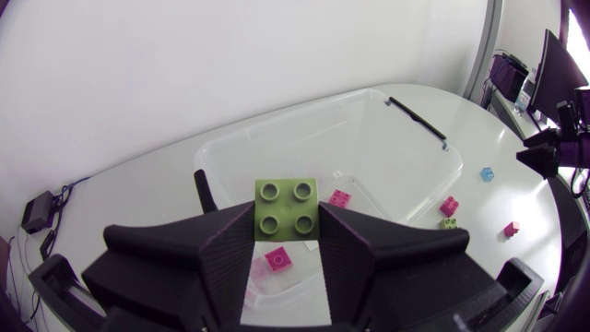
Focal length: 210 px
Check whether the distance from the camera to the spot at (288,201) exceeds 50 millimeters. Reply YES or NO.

YES

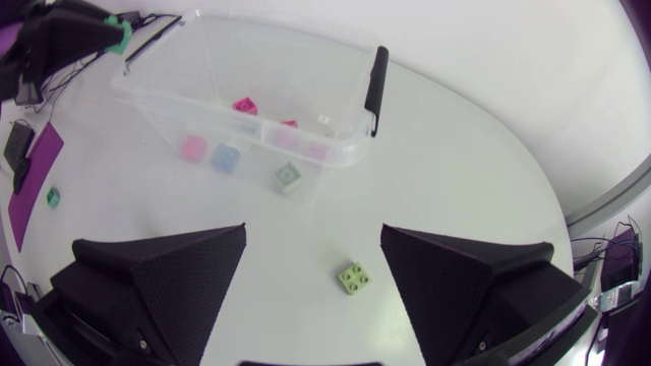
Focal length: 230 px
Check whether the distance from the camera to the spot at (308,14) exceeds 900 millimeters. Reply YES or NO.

NO

